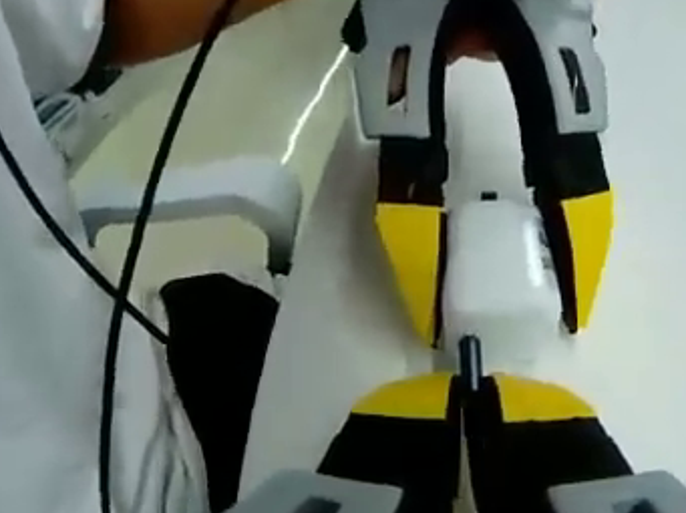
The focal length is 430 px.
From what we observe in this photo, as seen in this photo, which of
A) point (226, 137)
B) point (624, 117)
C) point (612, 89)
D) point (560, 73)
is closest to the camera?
point (560, 73)

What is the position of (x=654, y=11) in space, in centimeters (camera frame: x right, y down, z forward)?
(38.4, -31.4, 36.6)

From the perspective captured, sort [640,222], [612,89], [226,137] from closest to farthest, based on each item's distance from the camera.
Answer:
[640,222] < [612,89] < [226,137]

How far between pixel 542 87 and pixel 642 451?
134mm

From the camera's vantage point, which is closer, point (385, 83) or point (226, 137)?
point (385, 83)

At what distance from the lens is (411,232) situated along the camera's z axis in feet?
0.442

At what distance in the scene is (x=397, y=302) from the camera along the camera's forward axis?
0.168 m

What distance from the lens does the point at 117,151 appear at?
1950mm

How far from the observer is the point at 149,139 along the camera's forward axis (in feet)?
6.393

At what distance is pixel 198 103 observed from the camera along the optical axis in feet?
6.964

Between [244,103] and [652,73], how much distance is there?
1996mm

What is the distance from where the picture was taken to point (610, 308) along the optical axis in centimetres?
14.1

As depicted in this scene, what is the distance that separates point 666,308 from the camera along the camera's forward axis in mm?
132

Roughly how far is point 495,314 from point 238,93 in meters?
2.242

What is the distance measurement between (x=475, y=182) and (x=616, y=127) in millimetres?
108

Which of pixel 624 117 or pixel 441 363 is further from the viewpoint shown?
pixel 624 117

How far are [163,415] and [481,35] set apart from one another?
303 millimetres

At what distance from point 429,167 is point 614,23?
1.311ft

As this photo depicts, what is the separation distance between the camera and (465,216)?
14.4cm

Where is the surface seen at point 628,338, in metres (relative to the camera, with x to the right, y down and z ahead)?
(0.103, 0.035, 0.130)

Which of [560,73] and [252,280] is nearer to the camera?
[560,73]

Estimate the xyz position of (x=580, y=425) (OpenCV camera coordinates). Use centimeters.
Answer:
(4.8, 3.9, 7.7)

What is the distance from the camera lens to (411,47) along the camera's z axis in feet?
0.437
